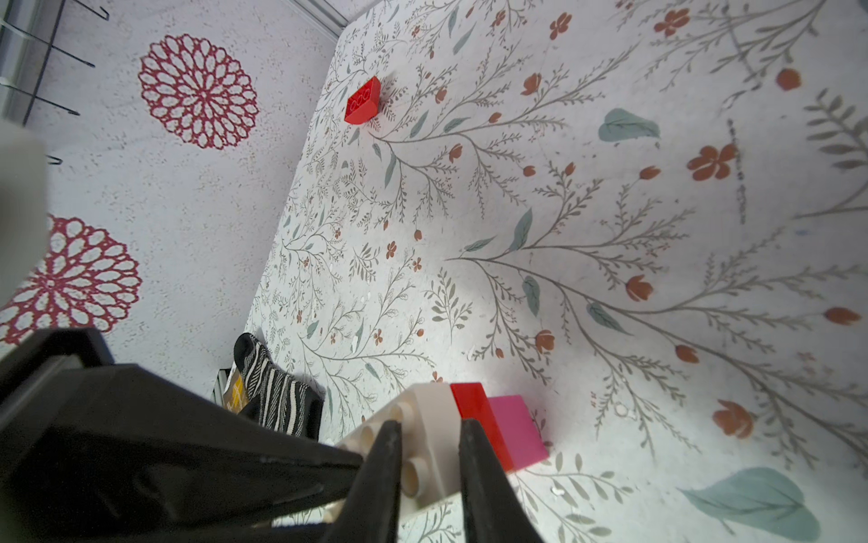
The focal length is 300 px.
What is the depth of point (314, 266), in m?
0.43
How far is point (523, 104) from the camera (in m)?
0.22
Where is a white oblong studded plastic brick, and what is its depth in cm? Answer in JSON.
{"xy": [414, 470], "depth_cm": 8.9}
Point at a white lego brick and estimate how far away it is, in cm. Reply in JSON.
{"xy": [423, 408], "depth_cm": 10.1}
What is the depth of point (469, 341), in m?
0.21
